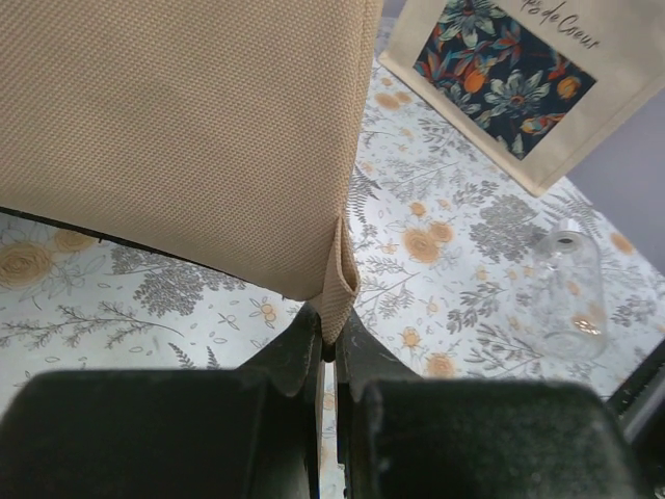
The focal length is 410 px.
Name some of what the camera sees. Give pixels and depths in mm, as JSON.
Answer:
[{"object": "pet tent", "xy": [186, 125], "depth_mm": 111}, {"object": "tote bag", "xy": [562, 73], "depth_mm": 524}]

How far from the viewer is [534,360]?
1.363 ft

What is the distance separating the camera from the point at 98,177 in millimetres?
117

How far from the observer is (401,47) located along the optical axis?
2.107 feet

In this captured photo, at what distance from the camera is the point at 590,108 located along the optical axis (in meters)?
0.520

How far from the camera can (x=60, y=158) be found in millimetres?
115

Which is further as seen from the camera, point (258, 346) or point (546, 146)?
point (546, 146)

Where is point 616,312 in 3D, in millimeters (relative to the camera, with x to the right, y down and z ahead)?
(357, 75, 507)

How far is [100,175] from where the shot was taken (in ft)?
0.383

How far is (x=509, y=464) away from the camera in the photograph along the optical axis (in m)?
0.030

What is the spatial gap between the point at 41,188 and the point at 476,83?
0.606 m

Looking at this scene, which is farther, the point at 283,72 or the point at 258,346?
the point at 258,346

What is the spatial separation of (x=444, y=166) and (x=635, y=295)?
0.310 m

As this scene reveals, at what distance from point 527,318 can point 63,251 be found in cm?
45.2

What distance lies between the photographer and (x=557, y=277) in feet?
1.647

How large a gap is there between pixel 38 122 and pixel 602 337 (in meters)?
0.547

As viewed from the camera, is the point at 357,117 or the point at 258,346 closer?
the point at 357,117

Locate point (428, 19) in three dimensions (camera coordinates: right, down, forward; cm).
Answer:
(14.1, -34.8, 59.8)
